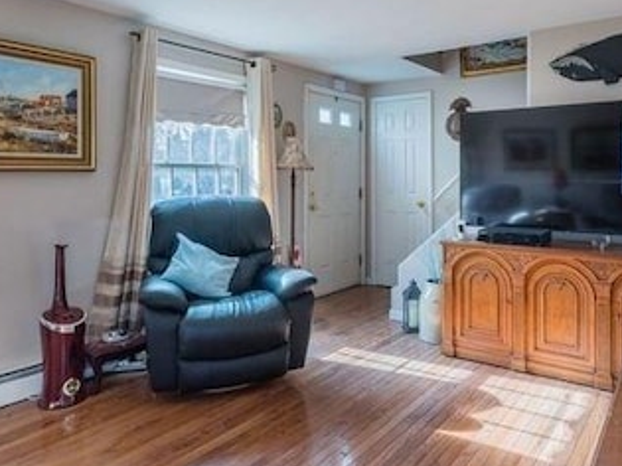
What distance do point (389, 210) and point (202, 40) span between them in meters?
2.68

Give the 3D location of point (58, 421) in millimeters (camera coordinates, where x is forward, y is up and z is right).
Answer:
(2955, -932, -1267)

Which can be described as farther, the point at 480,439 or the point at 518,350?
the point at 518,350

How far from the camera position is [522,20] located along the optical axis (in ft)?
11.7

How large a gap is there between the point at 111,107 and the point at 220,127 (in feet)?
3.28

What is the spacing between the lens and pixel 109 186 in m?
3.60

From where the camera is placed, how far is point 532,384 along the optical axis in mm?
3339

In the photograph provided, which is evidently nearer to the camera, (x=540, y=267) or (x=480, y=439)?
(x=480, y=439)

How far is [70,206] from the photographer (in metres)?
3.39

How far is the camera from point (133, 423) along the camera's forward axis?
114 inches

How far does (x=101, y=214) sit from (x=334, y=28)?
199 cm

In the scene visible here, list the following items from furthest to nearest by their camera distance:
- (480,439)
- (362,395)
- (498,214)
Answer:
(498,214)
(362,395)
(480,439)

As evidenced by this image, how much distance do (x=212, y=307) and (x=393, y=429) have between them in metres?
1.15

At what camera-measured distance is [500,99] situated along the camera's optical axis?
4.96m

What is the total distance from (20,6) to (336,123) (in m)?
3.11

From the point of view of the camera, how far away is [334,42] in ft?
13.5

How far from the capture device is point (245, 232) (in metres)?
3.82

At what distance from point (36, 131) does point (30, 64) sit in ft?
1.24

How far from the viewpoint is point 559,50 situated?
3.67 meters

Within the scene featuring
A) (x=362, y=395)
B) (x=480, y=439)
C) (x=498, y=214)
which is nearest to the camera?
(x=480, y=439)

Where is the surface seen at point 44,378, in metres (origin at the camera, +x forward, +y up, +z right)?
(3.08, -0.75, -1.40)

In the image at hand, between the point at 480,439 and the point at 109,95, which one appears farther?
the point at 109,95

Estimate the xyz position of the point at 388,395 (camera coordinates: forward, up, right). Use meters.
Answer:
(3.19, -0.89, 0.44)
